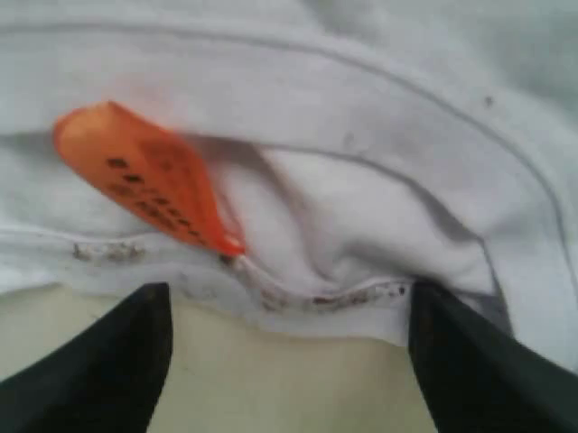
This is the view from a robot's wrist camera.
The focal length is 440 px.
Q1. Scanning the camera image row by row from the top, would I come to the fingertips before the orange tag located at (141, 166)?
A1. no

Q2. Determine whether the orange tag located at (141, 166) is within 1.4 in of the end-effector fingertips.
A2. no

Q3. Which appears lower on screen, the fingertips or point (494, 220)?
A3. the fingertips

